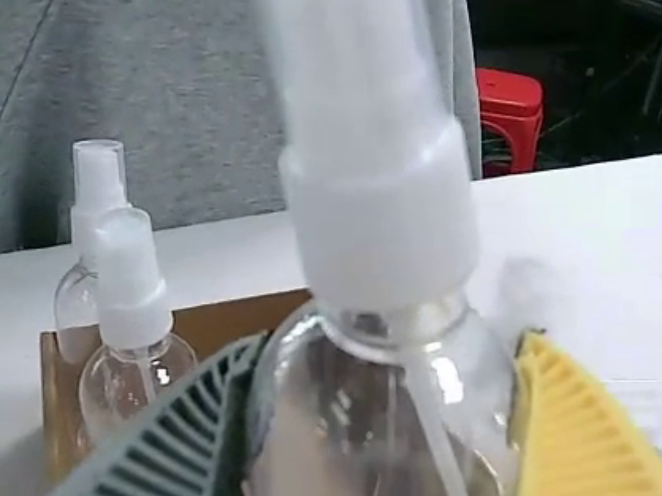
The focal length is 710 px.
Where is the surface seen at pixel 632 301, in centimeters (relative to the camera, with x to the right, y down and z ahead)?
(20.3, 3.6, 47.9)

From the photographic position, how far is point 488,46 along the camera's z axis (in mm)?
2134

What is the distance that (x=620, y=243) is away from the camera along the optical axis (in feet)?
1.788

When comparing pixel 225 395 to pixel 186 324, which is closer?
pixel 225 395

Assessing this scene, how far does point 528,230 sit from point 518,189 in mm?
65

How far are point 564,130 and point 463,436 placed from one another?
2.170m

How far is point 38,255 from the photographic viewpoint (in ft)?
1.694

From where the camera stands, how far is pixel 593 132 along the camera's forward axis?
6.845 feet

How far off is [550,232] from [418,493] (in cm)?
48.2

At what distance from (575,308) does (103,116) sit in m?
0.346

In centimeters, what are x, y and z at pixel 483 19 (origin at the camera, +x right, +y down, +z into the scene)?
(45.8, -68.3, 209.3)

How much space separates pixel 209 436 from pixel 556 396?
0.049 metres

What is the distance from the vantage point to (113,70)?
1.567 ft

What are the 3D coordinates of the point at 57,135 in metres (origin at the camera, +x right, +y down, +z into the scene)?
(-0.188, -0.078, 0.496)

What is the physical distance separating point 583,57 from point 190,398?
2246 millimetres

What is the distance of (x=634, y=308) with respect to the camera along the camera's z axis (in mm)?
474

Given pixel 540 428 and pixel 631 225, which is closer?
pixel 540 428

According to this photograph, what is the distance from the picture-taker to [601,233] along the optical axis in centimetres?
55.6

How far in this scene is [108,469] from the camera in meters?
0.090

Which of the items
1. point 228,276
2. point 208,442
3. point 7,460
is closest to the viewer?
point 208,442

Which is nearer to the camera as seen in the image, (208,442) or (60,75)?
(208,442)

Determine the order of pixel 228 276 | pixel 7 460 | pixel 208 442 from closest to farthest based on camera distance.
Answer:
pixel 208 442 → pixel 7 460 → pixel 228 276

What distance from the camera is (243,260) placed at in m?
0.514
